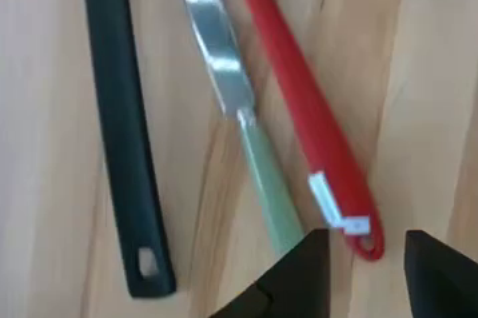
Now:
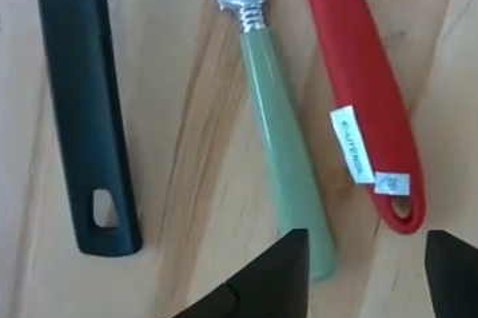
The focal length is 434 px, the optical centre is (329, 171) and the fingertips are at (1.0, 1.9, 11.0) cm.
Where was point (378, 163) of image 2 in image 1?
[346, 211]
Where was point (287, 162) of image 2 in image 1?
[280, 216]
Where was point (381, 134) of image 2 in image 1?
[345, 191]
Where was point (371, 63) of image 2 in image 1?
[333, 142]
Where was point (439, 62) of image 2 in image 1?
[384, 133]
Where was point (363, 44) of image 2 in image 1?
[326, 130]
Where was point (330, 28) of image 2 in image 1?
[303, 119]
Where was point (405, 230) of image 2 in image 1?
[372, 258]
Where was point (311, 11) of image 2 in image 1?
[288, 108]
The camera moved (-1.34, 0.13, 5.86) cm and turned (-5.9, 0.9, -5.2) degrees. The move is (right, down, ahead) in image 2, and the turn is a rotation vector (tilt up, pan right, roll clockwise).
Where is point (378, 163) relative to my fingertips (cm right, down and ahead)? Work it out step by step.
In image 1: (346, 211)
Lens distortion: small
Without the rotation = (346, 211) rotated by (5.9, -0.9, 5.2) degrees = (337, 167)
Shift in x = 337 − 378 = -41 px
Pixels from centre = 337 − 329 = 8 px
Depth = (focal length × move right − pixels from centre × move ahead) ÷ shift = (434 × (-1.34) − 8 × 5.86) ÷ (-41) = (-581.56 − 46.88) ÷ (-41) = -628.44 ÷ (-41) = 15.3 cm
Right of the camera = (x − centre x) × depth ÷ focal length = (378 − 329) × 15.3 ÷ 434 = 1.7 cm
Down from the camera = (y − centre y) × depth ÷ focal length = (163 − 171) × 15.3 ÷ 434 = -0.3 cm
From the fingertips = (right, down, depth) − fingertips = (1.7, -0.3, 15.3) − (1.0, 1.9, 11.0) = (0.7, -2.2, 4.3) cm
Between the fingers? no
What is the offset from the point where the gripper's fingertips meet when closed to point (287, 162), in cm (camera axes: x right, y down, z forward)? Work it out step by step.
In image 1: (280, 216)
Lens distortion: small
Without the rotation = (280, 216) rotated by (5.9, -0.9, 5.2) degrees = (271, 166)
Shift in x = 271 − 287 = -16 px
Pixels from centre = 271 − 329 = -58 px
Depth = (focal length × move right − pixels from centre × move ahead) ÷ shift = (434 × (-1.34) − (-58) × 5.86) ÷ (-16) = (-581.56 − (-339.88)) ÷ (-16) = -241.68 ÷ (-16) = 15.1 cm
Right of the camera = (x − centre x) × depth ÷ focal length = (287 − 329) × 15.1 ÷ 434 = -1.5 cm
Down from the camera = (y − centre y) × depth ÷ focal length = (162 − 171) × 15.1 ÷ 434 = -0.3 cm
From the fingertips = (right, down, depth) − fingertips = (-1.5, -0.3, 15.1) − (1.0, 1.9, 11.0) = (-2.5, -2.2, 4.1) cm
Between the fingers? no
